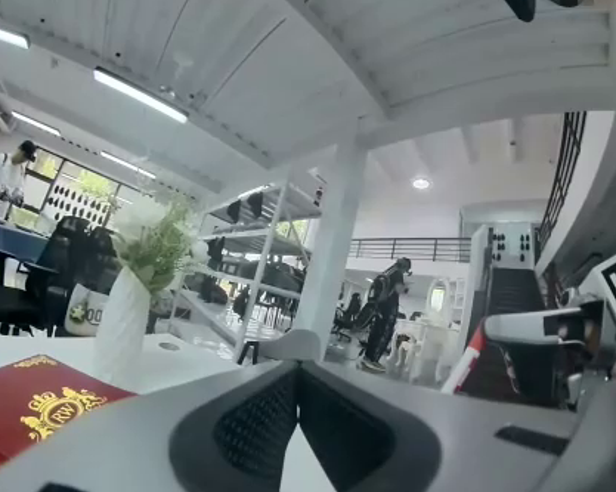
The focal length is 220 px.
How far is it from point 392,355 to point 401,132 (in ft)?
10.906

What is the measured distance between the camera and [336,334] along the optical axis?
4934mm

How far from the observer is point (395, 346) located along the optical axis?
136.71 inches

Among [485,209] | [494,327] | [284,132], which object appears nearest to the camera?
[494,327]

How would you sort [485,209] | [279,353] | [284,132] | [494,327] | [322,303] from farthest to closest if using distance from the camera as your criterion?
1. [485,209]
2. [284,132]
3. [322,303]
4. [279,353]
5. [494,327]

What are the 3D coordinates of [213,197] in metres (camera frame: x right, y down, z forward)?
(-2.000, -1.054, 4.463)

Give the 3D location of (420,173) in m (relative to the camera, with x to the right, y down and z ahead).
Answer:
(3.573, -2.310, 6.608)

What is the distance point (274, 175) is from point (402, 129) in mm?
1896

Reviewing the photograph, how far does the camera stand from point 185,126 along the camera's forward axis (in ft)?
9.109

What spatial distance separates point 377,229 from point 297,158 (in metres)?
6.254

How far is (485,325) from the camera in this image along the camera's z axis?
7.48 inches

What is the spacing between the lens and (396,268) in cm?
304.5

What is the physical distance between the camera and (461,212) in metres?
7.455

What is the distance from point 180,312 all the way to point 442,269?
732.6 centimetres

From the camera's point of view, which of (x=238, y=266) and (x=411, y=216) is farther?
(x=411, y=216)

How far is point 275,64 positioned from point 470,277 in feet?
11.082

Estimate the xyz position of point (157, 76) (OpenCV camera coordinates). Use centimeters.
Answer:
(-168.2, -197.7, 188.9)

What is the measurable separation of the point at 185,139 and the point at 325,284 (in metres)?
3.203

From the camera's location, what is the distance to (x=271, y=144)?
296.7cm

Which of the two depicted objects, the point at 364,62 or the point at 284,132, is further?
the point at 284,132

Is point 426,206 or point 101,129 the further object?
point 426,206

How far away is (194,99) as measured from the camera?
226.5 centimetres

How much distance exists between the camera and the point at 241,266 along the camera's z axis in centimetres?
228.0
